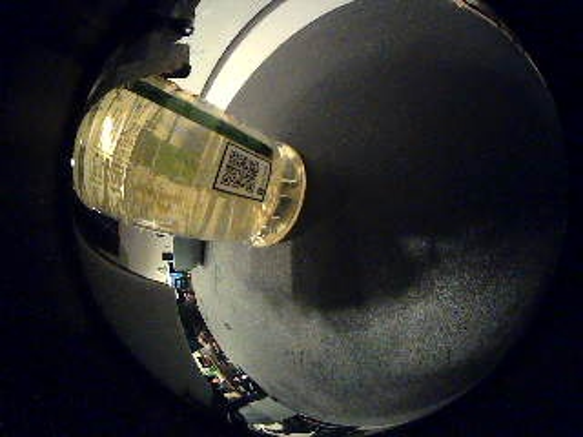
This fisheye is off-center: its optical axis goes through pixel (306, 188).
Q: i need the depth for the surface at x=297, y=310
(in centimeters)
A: 7.2 cm.
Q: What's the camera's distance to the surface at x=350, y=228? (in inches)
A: 2.8 in.
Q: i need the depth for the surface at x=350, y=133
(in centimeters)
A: 8.7 cm.
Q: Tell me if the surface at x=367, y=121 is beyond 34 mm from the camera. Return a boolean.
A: True
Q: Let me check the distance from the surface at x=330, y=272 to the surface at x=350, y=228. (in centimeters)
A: 2.7 cm.
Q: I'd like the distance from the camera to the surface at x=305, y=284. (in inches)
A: 3.0 in.
